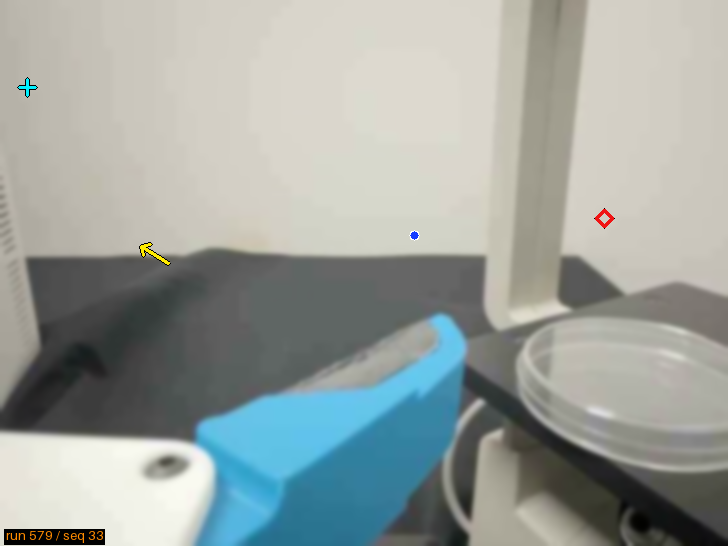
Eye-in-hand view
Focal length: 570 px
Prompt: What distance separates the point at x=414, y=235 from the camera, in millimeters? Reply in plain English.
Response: 779 millimeters or so.

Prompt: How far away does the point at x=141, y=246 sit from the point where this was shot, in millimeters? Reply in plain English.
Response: Somewhere near 807 millimeters.

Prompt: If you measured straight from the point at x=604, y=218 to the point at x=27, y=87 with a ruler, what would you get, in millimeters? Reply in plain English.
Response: About 771 millimeters.

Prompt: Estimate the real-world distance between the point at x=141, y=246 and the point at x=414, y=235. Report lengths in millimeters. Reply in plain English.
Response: That's roughly 382 millimeters.

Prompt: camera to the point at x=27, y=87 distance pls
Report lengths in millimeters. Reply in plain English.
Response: Roughly 731 millimeters.

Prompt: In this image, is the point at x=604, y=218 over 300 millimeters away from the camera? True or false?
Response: true

